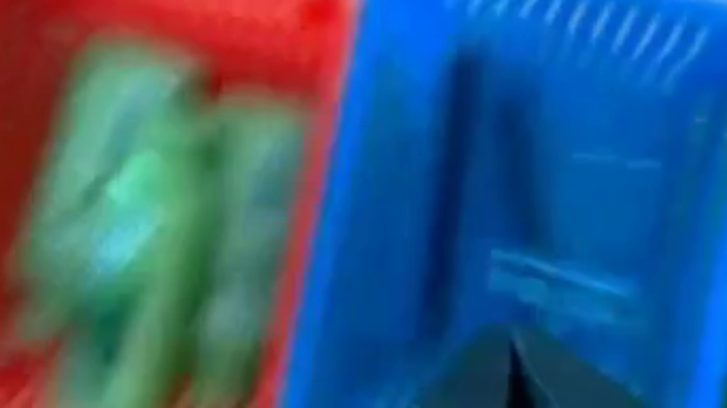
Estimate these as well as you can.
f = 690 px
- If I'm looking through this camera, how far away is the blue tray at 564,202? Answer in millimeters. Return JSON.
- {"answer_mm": 234}
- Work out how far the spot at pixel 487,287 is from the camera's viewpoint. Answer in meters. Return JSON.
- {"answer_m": 0.238}
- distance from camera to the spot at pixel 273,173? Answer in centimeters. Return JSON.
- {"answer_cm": 22.7}
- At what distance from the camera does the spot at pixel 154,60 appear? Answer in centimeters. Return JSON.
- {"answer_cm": 23.6}
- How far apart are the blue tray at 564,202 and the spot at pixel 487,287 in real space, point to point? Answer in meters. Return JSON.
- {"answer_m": 0.040}
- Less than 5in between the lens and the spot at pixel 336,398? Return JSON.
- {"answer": false}
